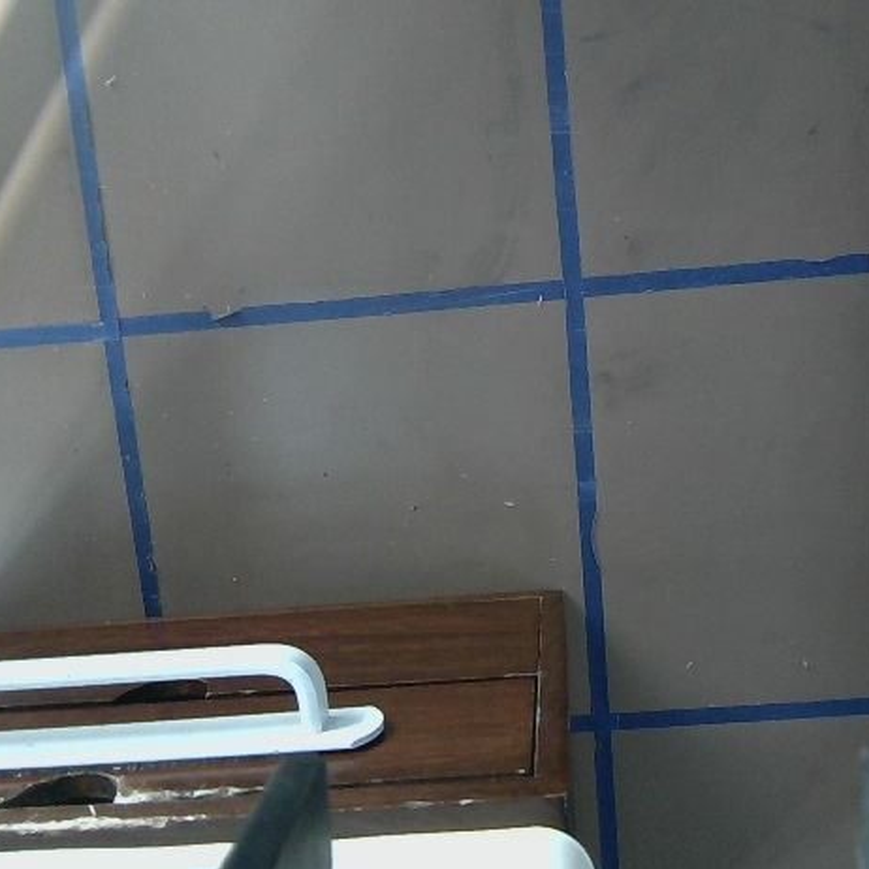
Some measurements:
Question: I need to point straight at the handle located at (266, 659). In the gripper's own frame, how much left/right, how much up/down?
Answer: 11 cm left, then 4 cm down

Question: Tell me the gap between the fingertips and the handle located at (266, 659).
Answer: 21 cm

